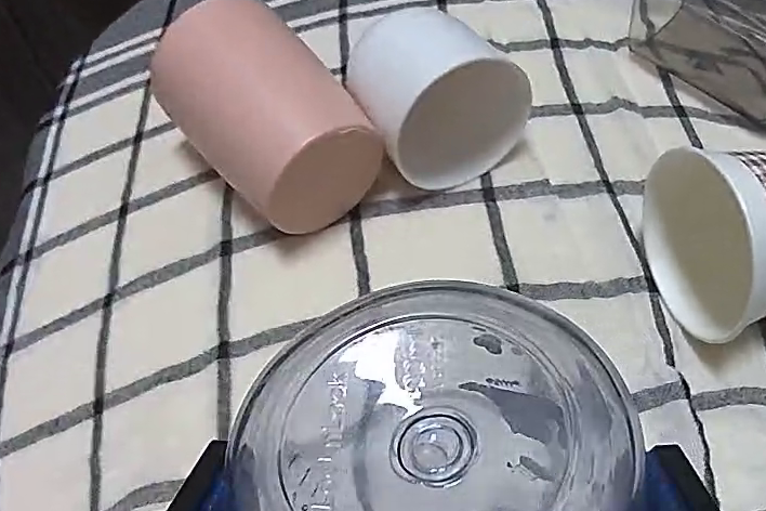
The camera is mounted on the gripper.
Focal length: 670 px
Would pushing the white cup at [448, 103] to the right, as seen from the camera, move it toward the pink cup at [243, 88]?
No
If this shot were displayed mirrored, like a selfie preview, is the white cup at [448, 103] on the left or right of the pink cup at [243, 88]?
Left
